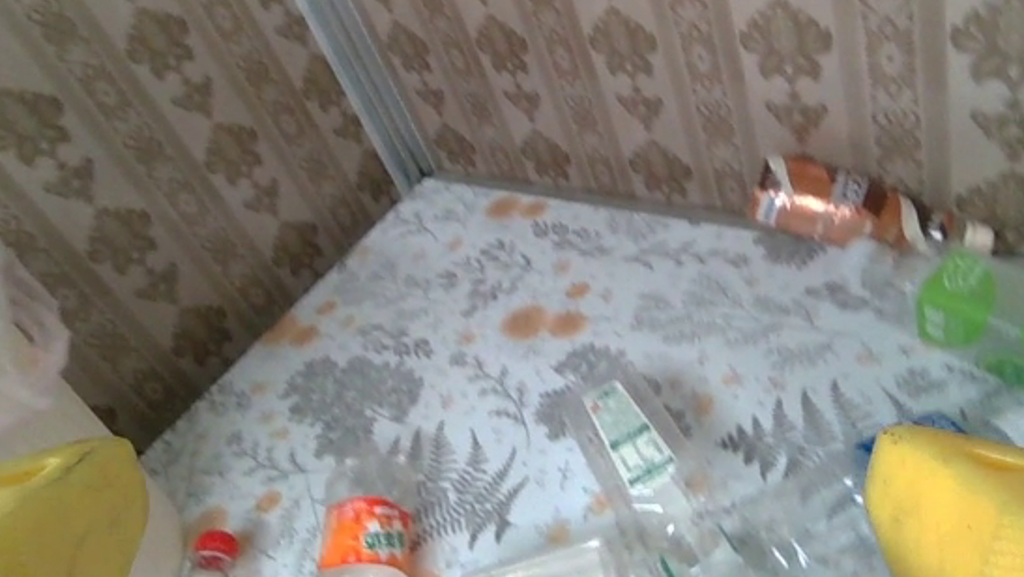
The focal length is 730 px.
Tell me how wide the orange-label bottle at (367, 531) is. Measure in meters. Around 0.054 meters
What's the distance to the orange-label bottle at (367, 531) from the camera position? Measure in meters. Around 0.458 meters
